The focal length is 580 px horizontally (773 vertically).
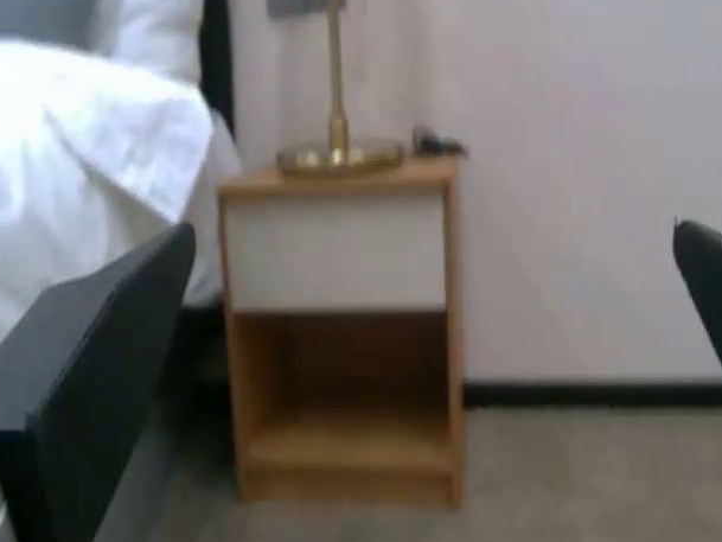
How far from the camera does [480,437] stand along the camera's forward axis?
1.182 metres

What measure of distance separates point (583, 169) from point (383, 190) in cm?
49.0

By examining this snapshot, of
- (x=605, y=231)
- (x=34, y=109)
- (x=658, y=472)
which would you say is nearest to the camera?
(x=34, y=109)

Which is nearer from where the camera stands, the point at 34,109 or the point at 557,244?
the point at 34,109

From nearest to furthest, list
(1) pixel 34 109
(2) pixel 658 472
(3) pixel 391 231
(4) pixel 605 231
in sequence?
(1) pixel 34 109 < (3) pixel 391 231 < (2) pixel 658 472 < (4) pixel 605 231

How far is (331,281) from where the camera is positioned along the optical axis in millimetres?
957

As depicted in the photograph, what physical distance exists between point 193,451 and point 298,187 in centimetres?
53.8

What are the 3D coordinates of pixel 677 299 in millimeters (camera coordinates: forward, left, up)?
(1168, -650, -43)

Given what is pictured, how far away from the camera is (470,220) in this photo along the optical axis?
1.221m

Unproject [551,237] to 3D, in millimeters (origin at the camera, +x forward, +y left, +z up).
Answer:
(1195, -398, 53)

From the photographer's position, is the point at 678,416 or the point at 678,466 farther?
the point at 678,416

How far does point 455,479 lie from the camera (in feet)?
3.257

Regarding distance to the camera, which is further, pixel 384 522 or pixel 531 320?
pixel 531 320

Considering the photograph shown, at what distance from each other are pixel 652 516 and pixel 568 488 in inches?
5.40

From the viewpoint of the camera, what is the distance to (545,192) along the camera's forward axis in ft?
3.877

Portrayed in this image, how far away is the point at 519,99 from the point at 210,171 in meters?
0.621

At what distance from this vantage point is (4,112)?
690mm

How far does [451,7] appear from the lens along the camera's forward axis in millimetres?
1158

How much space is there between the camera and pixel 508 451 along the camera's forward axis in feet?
3.718

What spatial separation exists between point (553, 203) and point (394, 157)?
1.260 ft

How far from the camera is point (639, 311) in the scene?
118.5cm

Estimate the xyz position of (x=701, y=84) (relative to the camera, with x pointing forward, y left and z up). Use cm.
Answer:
(109.0, -66.3, 27.2)

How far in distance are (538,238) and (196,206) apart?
2.321ft
